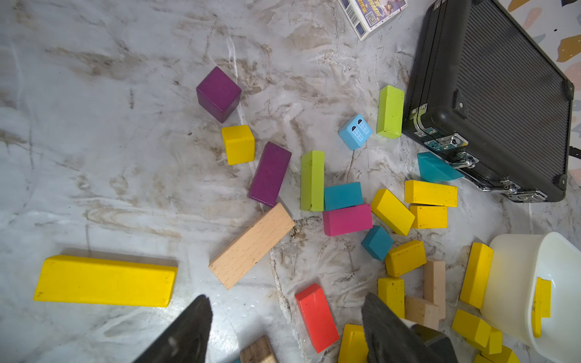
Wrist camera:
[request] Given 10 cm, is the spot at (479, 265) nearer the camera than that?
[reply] no
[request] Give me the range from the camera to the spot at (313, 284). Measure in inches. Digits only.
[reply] 9.3
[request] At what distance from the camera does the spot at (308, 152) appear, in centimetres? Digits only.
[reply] 22.1
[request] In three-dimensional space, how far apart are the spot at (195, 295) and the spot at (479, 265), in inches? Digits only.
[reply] 16.0
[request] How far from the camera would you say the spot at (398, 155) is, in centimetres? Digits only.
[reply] 29.1
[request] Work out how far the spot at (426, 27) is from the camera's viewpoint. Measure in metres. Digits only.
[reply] 0.306
